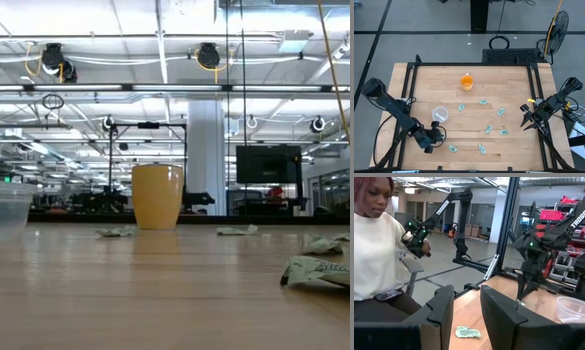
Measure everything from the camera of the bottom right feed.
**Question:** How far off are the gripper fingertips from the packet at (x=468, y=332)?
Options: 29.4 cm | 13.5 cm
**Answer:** 29.4 cm

